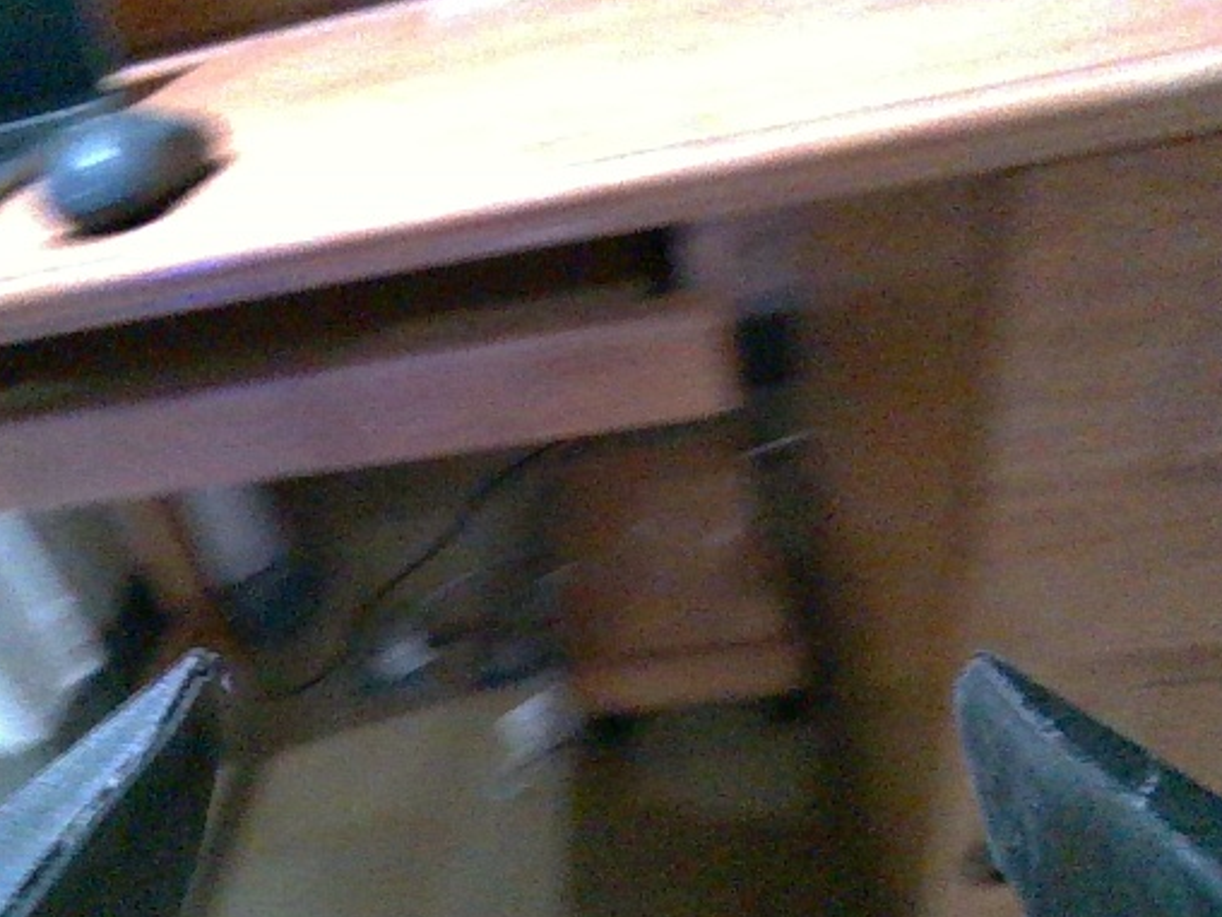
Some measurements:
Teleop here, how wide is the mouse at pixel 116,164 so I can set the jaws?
5.0 centimeters wide.
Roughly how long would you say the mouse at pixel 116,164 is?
7.3 centimeters.
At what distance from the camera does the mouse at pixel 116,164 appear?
Its depth is about 40.2 centimeters.
